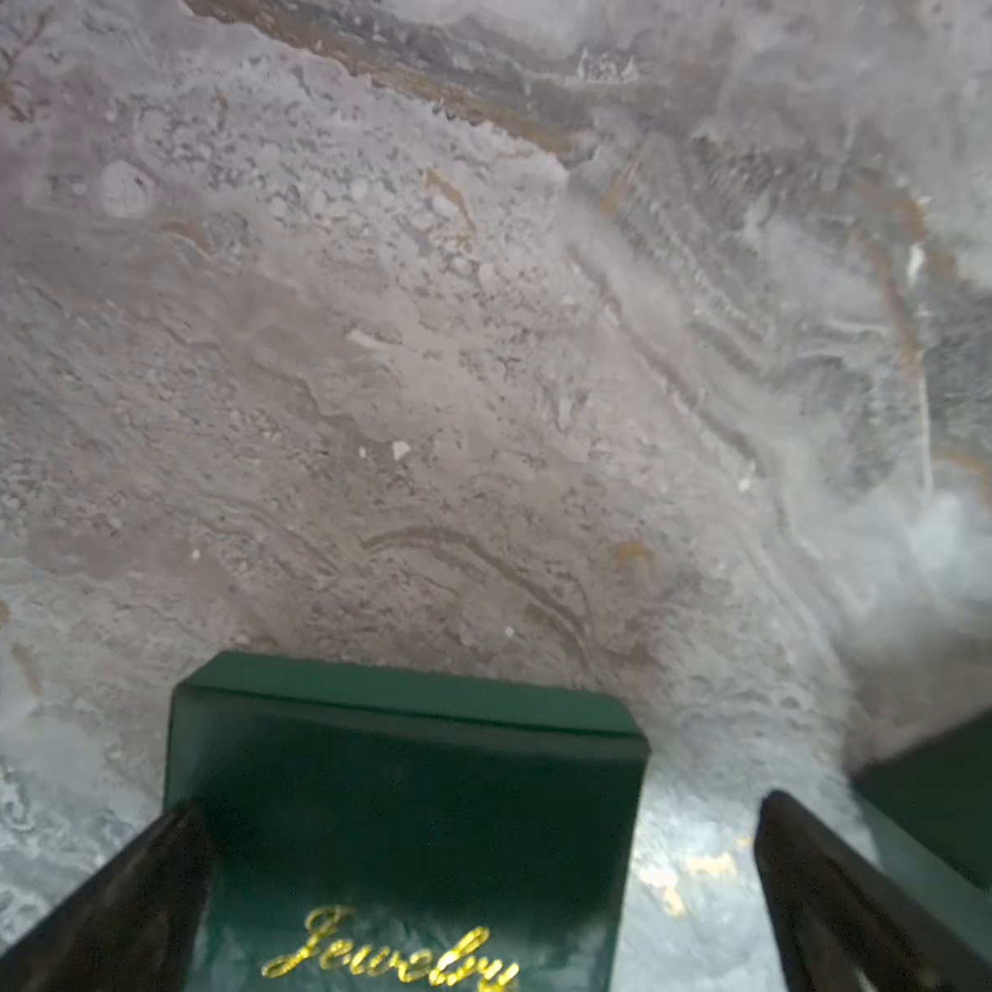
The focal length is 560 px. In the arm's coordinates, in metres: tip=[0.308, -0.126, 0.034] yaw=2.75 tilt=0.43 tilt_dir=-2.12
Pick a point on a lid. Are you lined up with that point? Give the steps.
Lid: at (404, 798)
Where the gripper would land: (480, 822)
Gap right in the image: about -0.012 m
Gap up in the image: about 0.006 m
Image right, in the arm's axes = (cos(yaw), sin(yaw)) = (cos(2.75), sin(2.75)) = (-0.924, 0.382)
Image up, in the arm's axes = (-sin(yaw), cos(yaw)) = (-0.382, -0.924)
Move = gap right * image right + gap up * image up = -0.012 * (-0.924, 0.382) + 0.006 * (-0.382, -0.924) = (0.009, -0.010) m
New position = tip + move = (0.308, -0.126) + (0.009, -0.010) = (0.317, -0.136) m
Distance to move = sqrt(0.009^2 + (-0.010)^2) = 0.013 m
Lined up (within 0.02 m)? 0.013 < 0.02, so yes
